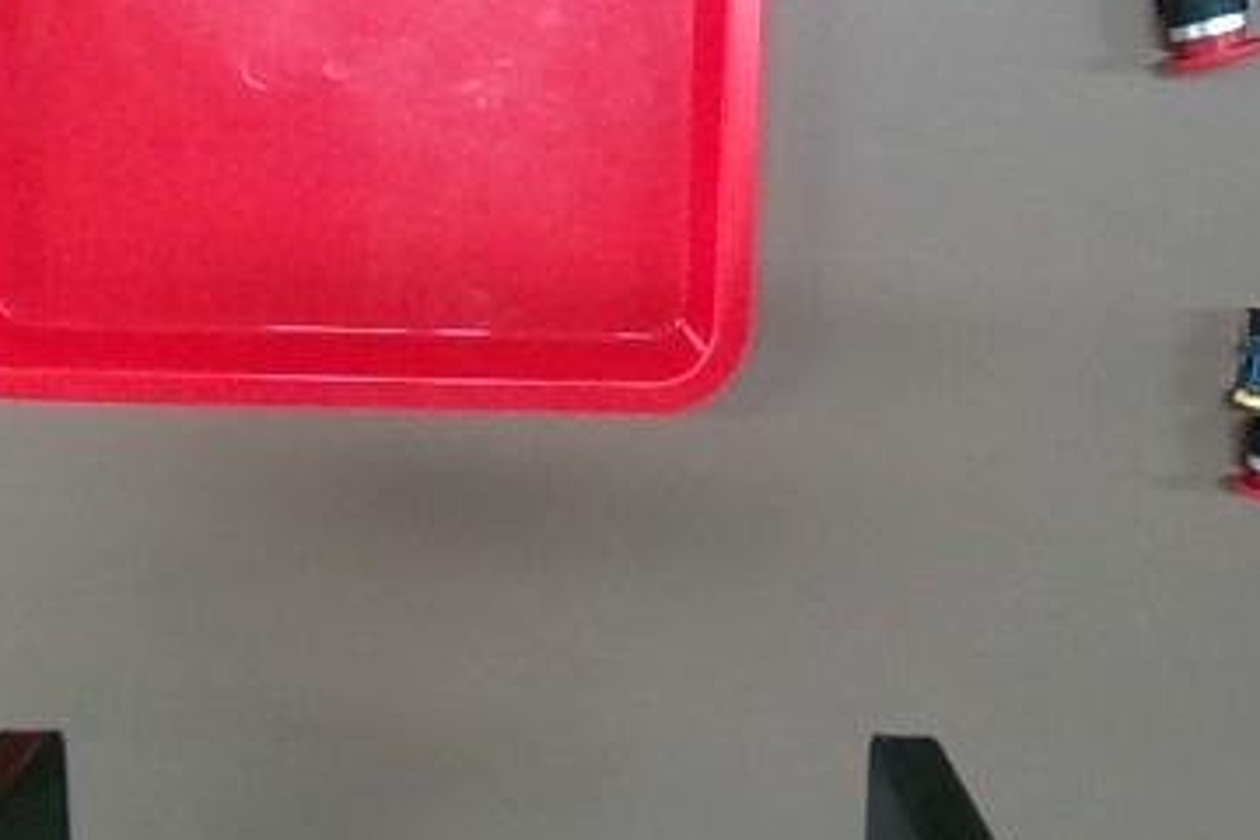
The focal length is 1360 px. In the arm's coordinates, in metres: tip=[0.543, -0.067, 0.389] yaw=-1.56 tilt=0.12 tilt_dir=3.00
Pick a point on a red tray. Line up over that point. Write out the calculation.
Red tray: pixel (323, 36)
Spot straight below the gripper: (548, 203)
Offset right in the image ≈ -0.087 m
Offset up in the image ≈ 0.068 m
Image right, in the arm's axes = (cos(yaw), sin(yaw)) = (cos(-1.56), sin(-1.56)) = (0.011, -1.000)
Image up, in the arm's axes = (-sin(yaw), cos(yaw)) = (1.000, 0.011)
Move = offset right * image right + offset up * image up = -0.087 * (0.011, -1.000) + 0.068 * (1.000, 0.011) = (0.067, 0.088) m
New position = tip + move = (0.543, -0.067) + (0.067, 0.088) = (0.610, 0.021) m
Distance to move = sqrt(0.067^2 + 0.088^2) = 0.111 m
Lined up before the move (within 0.02 m)? 0.111 >= 0.02, so no
